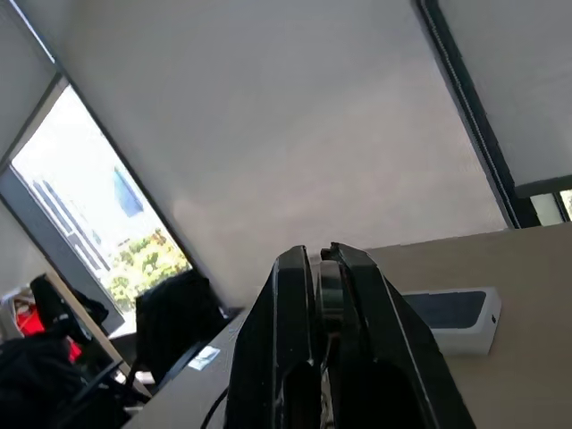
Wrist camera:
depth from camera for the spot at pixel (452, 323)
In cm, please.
42.3

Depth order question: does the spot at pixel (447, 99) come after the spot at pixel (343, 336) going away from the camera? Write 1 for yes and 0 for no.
1

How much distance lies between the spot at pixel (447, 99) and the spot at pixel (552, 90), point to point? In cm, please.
19.8

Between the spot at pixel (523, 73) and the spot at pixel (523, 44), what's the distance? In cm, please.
5.2

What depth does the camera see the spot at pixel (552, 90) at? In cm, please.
62.8

